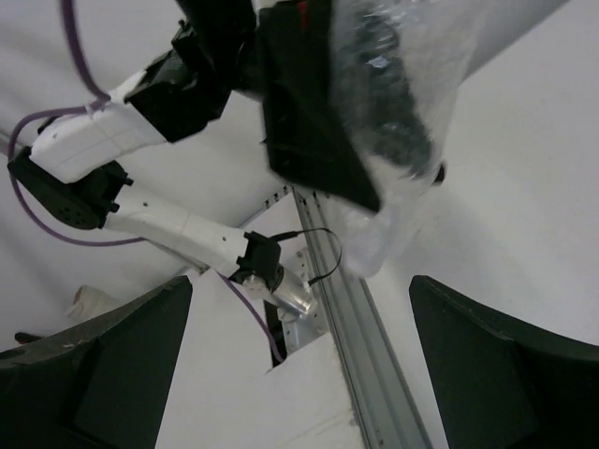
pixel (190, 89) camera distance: 293 millimetres
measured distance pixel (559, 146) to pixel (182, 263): 907 millimetres
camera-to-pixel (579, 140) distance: 499 millimetres
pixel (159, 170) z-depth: 840 millimetres
